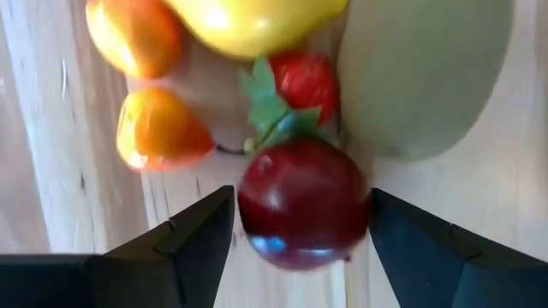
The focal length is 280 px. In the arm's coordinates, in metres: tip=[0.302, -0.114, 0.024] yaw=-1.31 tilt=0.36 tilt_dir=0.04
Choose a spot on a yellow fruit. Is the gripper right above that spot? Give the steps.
Yellow fruit: pixel (257, 20)
Going straight down, the gripper lands at: (301, 204)
Offset right in the picture ≈ -0.017 m
Offset up in the picture ≈ 0.060 m
Picture right, in the arm's axes = (cos(yaw), sin(yaw)) = (cos(-1.31), sin(-1.31)) = (0.258, -0.966)
Picture up, in the arm's axes = (-sin(yaw), cos(yaw)) = (0.966, 0.258)
Move = offset right × picture right + offset up × picture up = -0.017 × (0.258, -0.966) + 0.060 × (0.966, 0.258) = (0.054, 0.032) m
Goal = tip + move = (0.302, -0.114) + (0.054, 0.032) = (0.356, -0.082) m
Length of the move = √(0.054² + 0.032²) = 0.063 m
Lined up (within 0.02 m)? 0.063 ≥ 0.02, so no
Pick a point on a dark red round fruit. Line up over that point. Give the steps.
Dark red round fruit: pixel (304, 205)
Going straight down, the gripper lands at: (301, 204)
Offset right in the picture ≈ -0.003 m
Offset up in the picture ≈ 0.004 m
Picture right, in the arm's axes = (cos(yaw), sin(yaw)) = (cos(-1.31), sin(-1.31)) = (0.258, -0.966)
Picture up, in the arm's axes = (-sin(yaw), cos(yaw)) = (0.966, 0.258)
Move = offset right × picture right + offset up × picture up = -0.003 × (0.258, -0.966) + 0.004 × (0.966, 0.258) = (0.003, 0.004) m
Goal = tip + move = (0.302, -0.114) + (0.003, 0.004) = (0.305, -0.110) m
Length of the move = √(0.003² + 0.004²) = 0.005 m
Already lined up (within 0.02 m)? 0.005 < 0.02, so yes
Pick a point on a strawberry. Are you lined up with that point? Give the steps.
Strawberry: pixel (304, 81)
Going straight down, the gripper lands at: (301, 204)
Offset right in the picture ≈ -0.002 m
Offset up in the picture ≈ 0.044 m
Picture right, in the arm's axes = (cos(yaw), sin(yaw)) = (cos(-1.31), sin(-1.31)) = (0.258, -0.966)
Picture up, in the arm's axes = (-sin(yaw), cos(yaw)) = (0.966, 0.258)
Move = offset right × picture right + offset up × picture up = -0.002 × (0.258, -0.966) + 0.044 × (0.966, 0.258) = (0.042, 0.013) m
Goal = tip + move = (0.302, -0.114) + (0.042, 0.013) = (0.344, -0.101) m
Length of the move = √(0.042² + 0.013²) = 0.044 m
Lined up (within 0.02 m)? 0.044 ≥ 0.02, so no
